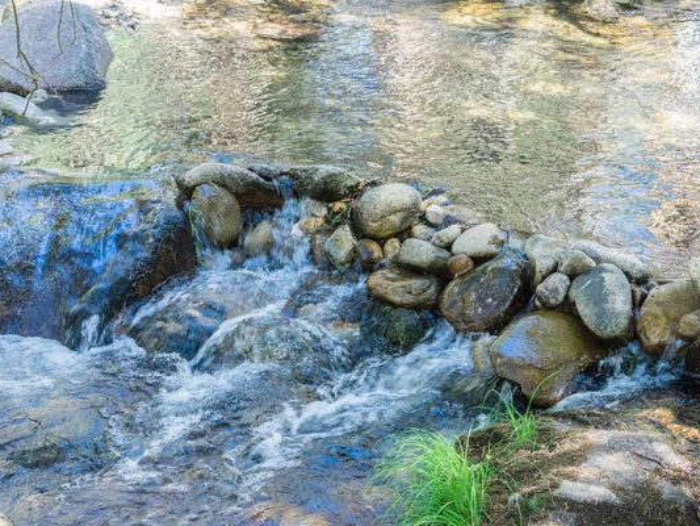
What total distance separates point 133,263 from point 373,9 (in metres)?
8.17

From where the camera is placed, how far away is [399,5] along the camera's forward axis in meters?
12.0

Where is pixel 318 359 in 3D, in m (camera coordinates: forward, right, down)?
(4.45, -0.21, 0.64)

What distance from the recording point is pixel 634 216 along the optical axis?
5363 millimetres

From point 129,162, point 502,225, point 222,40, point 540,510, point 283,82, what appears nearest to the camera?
point 540,510

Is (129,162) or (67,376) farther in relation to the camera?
(129,162)

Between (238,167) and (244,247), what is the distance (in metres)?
0.66

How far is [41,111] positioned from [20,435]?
4.94m

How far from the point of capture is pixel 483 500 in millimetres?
2472

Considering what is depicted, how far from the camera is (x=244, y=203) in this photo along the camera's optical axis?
5.53 metres

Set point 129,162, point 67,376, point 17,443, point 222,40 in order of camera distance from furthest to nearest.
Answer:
point 222,40, point 129,162, point 67,376, point 17,443

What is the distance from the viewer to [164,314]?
4.88 metres

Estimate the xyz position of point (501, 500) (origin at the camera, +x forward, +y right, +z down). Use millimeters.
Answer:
(2478, 556, 872)

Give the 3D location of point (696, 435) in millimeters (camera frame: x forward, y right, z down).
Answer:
(3255, 1680, 837)

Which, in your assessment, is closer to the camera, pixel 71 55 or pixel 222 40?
pixel 71 55

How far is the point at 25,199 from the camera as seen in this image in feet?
17.8

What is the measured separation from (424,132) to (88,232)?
344cm

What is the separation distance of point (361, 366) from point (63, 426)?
1.83m

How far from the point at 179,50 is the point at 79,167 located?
4.03m

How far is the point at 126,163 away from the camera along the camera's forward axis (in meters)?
6.23

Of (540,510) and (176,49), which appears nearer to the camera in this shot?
(540,510)

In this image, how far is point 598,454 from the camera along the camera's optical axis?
264 centimetres

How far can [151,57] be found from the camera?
9337 mm
